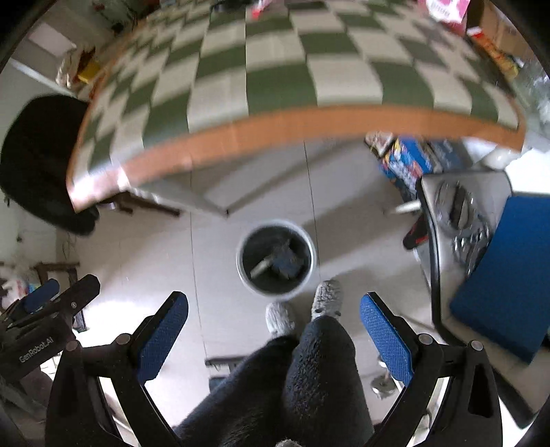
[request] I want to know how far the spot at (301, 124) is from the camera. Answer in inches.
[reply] 8.4 inches
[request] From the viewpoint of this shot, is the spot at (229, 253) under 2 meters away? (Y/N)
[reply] Y
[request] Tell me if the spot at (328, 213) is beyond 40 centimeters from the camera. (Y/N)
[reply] Y
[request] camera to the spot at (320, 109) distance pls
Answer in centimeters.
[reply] 19.7 centimeters
